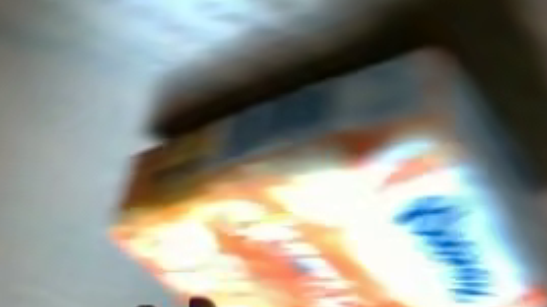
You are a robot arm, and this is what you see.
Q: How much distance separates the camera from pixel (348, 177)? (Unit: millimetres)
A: I'd estimate 113 millimetres.
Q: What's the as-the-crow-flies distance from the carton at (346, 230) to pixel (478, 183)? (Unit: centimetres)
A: ~2.3 centimetres
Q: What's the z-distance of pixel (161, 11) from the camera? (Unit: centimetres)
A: The camera is 12.5 centimetres from pixel (161, 11).
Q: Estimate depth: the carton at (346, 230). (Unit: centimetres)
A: Roughly 12.2 centimetres.
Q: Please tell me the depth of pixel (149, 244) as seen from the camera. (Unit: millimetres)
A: Roughly 135 millimetres.
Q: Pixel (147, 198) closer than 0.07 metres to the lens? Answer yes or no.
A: no
